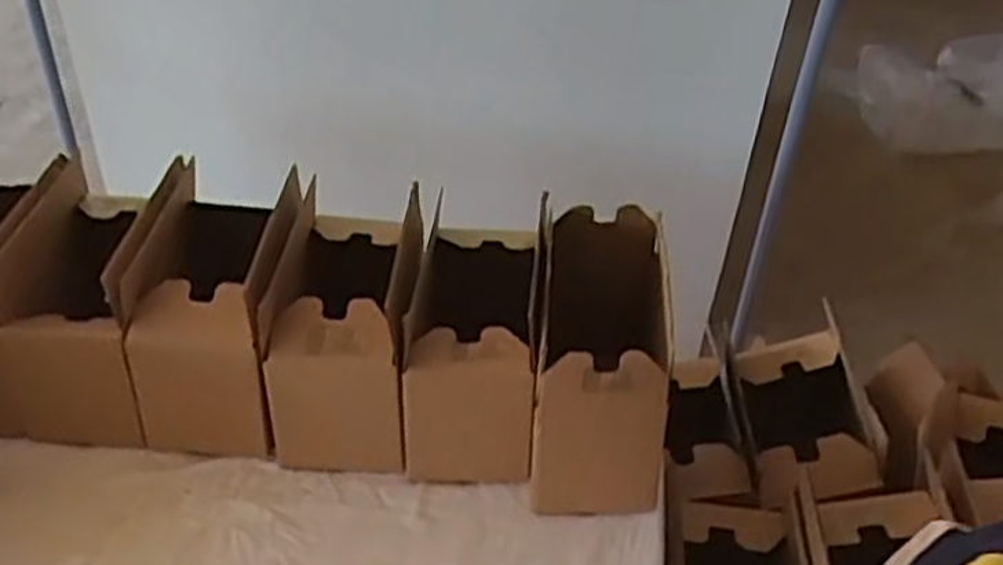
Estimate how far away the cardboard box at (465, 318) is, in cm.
88.5
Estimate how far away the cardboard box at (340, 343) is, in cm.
88.6
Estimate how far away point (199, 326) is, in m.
0.832
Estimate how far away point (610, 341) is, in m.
0.811
